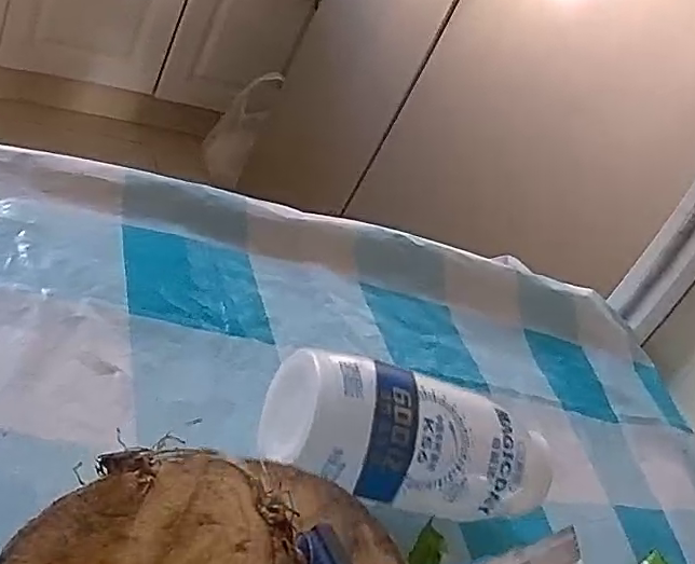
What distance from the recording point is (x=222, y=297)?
24.2 cm

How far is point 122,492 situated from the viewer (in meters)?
0.113

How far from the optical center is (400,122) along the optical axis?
0.962 meters

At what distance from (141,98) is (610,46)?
4.066 ft

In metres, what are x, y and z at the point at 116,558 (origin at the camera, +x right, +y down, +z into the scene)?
(-0.038, 0.047, 0.101)

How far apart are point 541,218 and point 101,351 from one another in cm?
60.0

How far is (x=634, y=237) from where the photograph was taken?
59.0 cm

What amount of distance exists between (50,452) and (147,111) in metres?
1.584

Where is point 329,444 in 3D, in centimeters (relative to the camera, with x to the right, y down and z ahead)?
(-0.4, 4.0, 16.2)

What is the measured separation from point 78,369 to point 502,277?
0.838 feet

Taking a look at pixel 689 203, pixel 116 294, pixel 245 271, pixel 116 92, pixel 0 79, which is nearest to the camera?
pixel 116 294

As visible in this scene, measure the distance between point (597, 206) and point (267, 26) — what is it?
115.8 cm

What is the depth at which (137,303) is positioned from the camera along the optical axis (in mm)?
214

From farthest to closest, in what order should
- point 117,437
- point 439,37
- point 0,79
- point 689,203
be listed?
point 0,79
point 439,37
point 689,203
point 117,437

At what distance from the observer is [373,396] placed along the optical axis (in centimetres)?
17.0

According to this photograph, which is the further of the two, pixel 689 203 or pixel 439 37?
pixel 439 37

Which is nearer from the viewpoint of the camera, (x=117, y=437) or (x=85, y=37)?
(x=117, y=437)

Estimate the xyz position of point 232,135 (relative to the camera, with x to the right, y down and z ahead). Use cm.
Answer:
(-23.6, -32.0, 140.6)

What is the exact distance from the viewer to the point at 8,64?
4.491 ft

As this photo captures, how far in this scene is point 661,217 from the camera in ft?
1.857

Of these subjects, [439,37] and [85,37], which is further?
[85,37]

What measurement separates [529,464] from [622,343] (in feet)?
0.854

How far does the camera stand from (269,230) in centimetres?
29.1
